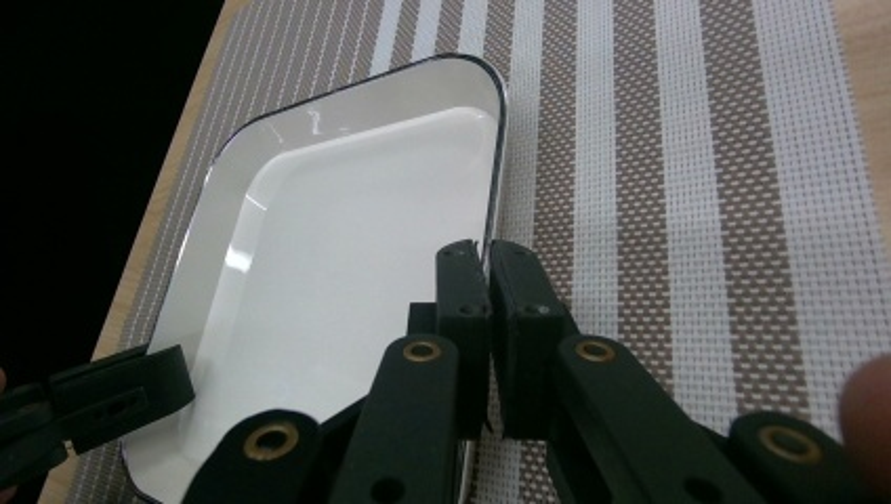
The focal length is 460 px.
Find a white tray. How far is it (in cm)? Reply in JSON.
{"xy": [351, 183], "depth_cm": 17.9}
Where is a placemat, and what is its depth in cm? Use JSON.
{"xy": [688, 204], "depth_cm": 10.8}
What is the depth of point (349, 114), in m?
0.182
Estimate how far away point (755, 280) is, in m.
0.095
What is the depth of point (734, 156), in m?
0.106
